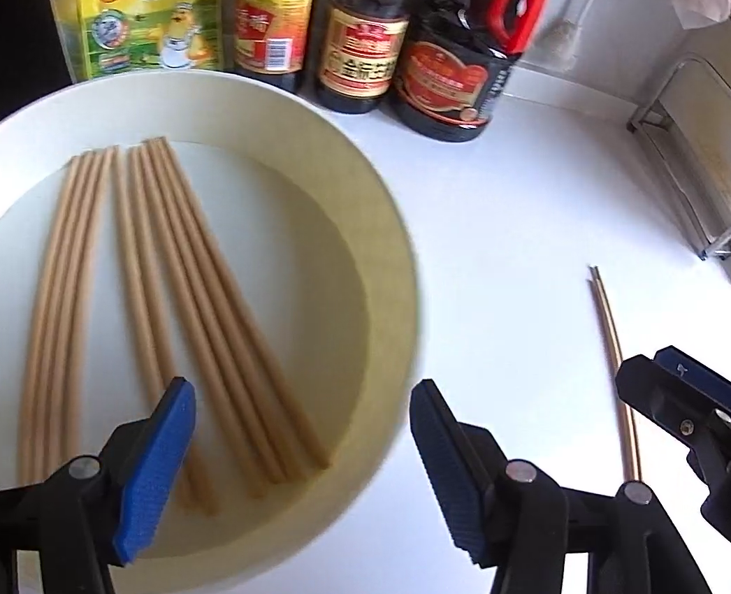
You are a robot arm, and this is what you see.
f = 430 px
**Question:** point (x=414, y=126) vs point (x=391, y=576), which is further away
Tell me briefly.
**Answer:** For point (x=414, y=126) versus point (x=391, y=576), the deeper object is point (x=414, y=126).

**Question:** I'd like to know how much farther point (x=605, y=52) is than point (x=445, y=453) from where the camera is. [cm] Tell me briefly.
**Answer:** Behind point (x=445, y=453), at a greater camera distance, sits point (x=605, y=52), by 30.2 cm.

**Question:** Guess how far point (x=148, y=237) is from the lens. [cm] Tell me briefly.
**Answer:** The camera sees point (x=148, y=237) at a depth of 22.5 cm.

